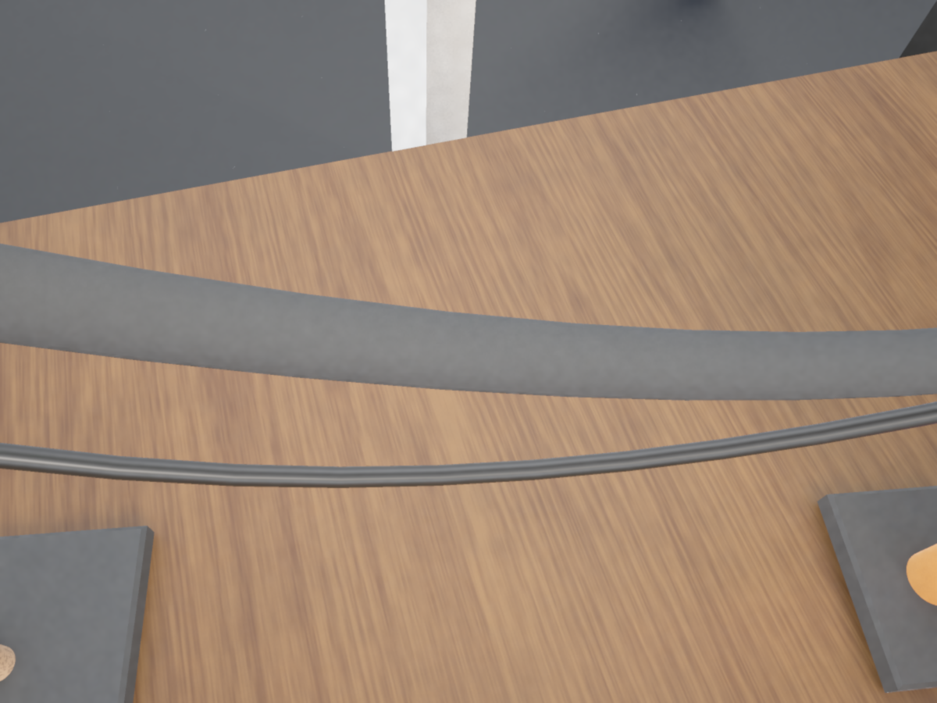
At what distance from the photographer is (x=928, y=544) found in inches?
14.44

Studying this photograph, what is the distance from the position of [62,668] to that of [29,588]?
42 mm

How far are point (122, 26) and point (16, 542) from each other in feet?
5.835

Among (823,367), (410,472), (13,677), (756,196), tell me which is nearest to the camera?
(823,367)

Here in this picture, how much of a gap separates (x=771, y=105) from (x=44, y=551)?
56.2cm

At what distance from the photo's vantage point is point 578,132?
529 mm

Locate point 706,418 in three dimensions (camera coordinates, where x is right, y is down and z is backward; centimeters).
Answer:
(13.6, 3.8, -41.4)

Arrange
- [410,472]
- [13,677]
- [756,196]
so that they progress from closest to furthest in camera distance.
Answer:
[410,472]
[13,677]
[756,196]

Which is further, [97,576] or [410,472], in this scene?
[97,576]

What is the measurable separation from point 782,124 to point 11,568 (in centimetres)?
56.7

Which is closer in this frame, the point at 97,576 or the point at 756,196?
the point at 97,576

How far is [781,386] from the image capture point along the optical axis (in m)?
0.133

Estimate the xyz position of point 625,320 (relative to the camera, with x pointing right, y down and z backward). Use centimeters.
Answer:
(9.7, -1.9, -44.6)

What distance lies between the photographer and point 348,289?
0.446 m

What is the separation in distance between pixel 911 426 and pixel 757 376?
0.207 ft

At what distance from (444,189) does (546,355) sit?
1.280ft

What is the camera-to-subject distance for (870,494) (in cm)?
37.9

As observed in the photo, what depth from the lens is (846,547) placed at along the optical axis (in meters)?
0.366

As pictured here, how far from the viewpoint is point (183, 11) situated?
1796 mm

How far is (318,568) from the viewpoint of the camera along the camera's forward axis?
1.178 ft

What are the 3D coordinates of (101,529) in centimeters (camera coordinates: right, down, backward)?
(-17.8, 8.6, -34.9)

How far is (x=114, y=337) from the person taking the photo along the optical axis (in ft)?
0.323
